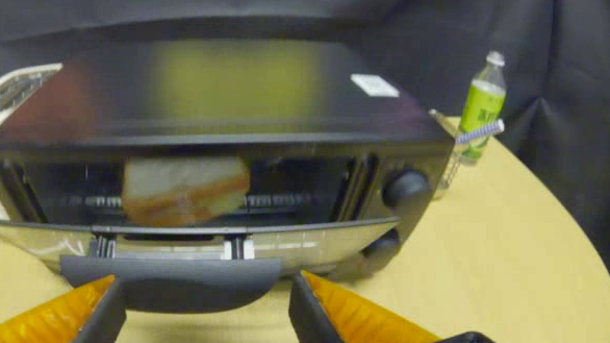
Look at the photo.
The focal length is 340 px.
Range to the green-labelled bottle at 479,112? No need to be exact. approximately 489 millimetres
How far does the camera sit from the dark handle at 172,282? No need to be exact. approximately 138 millimetres
quick q: the spot at pixel 272,111 under 400 millimetres from the cam? yes
What's the distance to the spot at pixel 380,187 from the camera position? No need to be exact. approximately 238 millimetres
What's the length of the vector from the green-labelled bottle at 479,112 to the spot at pixel 281,100? No need to be exact. approximately 399 millimetres
Is the spot at pixel 281,100 at a shallower depth than the spot at pixel 182,27? yes
How far is the spot at pixel 45,331 from where the picture was taken? No need to be exact. approximately 76 millimetres
